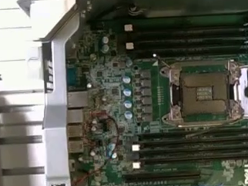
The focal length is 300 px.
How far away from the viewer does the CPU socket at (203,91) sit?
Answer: about 0.369 meters
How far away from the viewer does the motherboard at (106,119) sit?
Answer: about 0.359 meters
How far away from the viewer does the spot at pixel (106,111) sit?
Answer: about 0.360 meters
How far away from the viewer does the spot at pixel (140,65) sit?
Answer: about 0.365 meters
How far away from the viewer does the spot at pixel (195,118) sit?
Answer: about 0.367 meters
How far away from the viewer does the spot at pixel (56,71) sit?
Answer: about 0.222 meters
